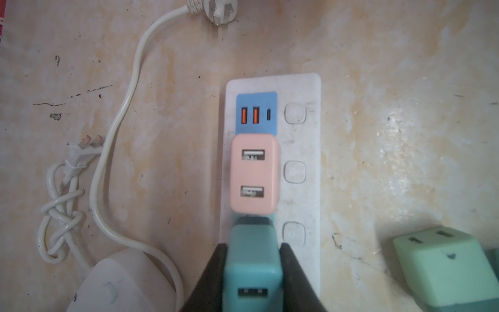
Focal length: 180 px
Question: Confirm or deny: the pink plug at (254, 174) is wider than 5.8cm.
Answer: no

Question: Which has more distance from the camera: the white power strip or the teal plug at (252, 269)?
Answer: That's the white power strip.

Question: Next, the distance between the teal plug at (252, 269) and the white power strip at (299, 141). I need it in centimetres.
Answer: About 8.8cm apart.

